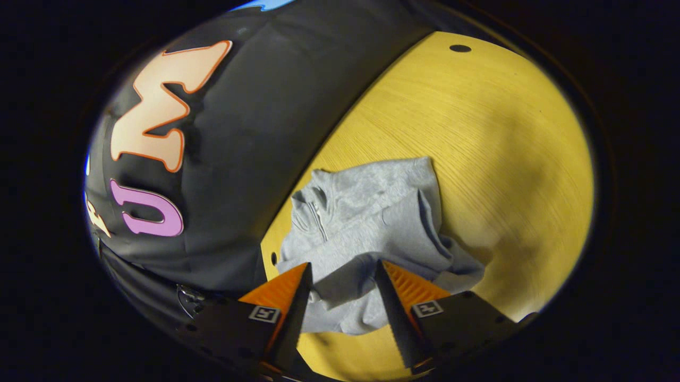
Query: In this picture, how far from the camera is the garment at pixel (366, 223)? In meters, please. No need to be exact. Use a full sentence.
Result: The garment at pixel (366, 223) is at a depth of 0.20 meters.
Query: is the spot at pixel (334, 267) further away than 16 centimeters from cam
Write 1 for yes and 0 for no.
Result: 1
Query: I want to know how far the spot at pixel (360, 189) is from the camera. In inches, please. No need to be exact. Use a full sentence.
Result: The camera is separated from the spot at pixel (360, 189) by 9 inches.
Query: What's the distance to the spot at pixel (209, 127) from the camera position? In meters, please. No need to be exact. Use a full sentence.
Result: The z-distance from the camera to the spot at pixel (209, 127) is 0.23 meters.
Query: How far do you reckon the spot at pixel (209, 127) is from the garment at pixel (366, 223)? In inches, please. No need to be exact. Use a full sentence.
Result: A straight line from the spot at pixel (209, 127) to the garment at pixel (366, 223) would be 13 inches long.
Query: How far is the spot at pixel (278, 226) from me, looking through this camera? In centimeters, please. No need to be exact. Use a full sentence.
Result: From the lens, the spot at pixel (278, 226) is about 45 centimeters away.
